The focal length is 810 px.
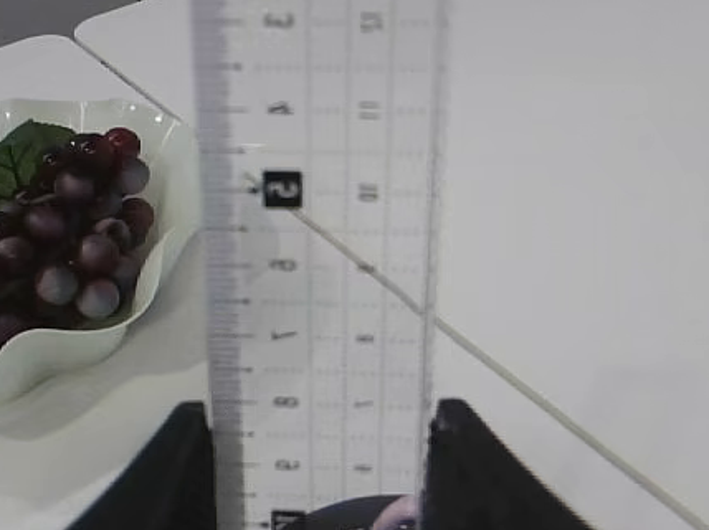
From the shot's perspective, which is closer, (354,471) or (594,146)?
(354,471)

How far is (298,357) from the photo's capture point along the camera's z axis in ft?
0.35

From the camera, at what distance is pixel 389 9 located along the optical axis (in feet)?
0.31

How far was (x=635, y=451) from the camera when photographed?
0.30 m

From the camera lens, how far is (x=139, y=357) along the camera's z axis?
1.198ft

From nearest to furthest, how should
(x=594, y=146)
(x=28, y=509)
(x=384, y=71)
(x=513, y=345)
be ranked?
(x=384, y=71)
(x=28, y=509)
(x=513, y=345)
(x=594, y=146)

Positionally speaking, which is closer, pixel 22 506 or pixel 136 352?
pixel 22 506

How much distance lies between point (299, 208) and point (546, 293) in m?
0.29

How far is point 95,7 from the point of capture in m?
1.07

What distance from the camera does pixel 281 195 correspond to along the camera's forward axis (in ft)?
0.33

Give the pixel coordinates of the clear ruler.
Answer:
(318,137)

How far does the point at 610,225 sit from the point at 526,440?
14.2 cm

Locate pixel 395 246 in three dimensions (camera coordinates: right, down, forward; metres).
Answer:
(0.005, -0.002, 0.102)

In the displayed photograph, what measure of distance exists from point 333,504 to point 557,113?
1.385 feet

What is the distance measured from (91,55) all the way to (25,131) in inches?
10.18

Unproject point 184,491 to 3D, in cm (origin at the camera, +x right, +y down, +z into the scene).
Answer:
(-2.0, 2.6, 9.3)

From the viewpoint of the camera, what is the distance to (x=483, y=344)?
1.158ft

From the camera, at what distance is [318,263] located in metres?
0.10
